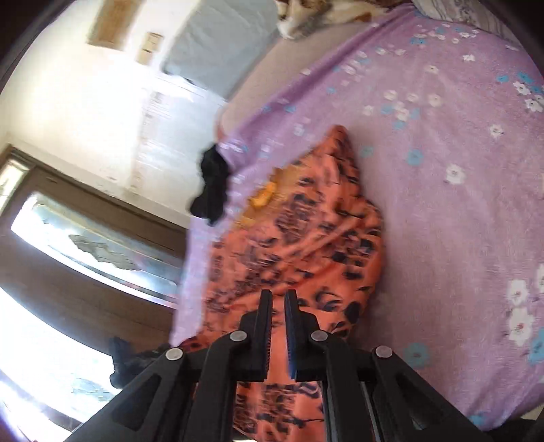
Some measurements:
Q1. Where along the depth axis is the bedsheet at pixel [442, 221], counting from the camera?
A1. Close to 5.5 inches.

Q2. What's the length of the vector from point [98, 219] to the bedsheet at pixel [442, 221]?
A2. It comes to 65.5 inches.

Q3. Find the distance between point [98, 219] and the camera.
A3. That's 41.6 inches.

Q4. Estimate the camera's range to point [156, 216].
A4. It's 53.6 inches away.

Q5. I'm wondering how far point [248, 277] is from point [364, 256].
A5. Straight line: 8.5 inches.

Q6. Where along the depth axis is point [419, 296], counting from the camera?
A6. I'd estimate 5.4 inches.

Q7. the depth at point [444, 243]?
A7. Estimated at 5.3 inches.

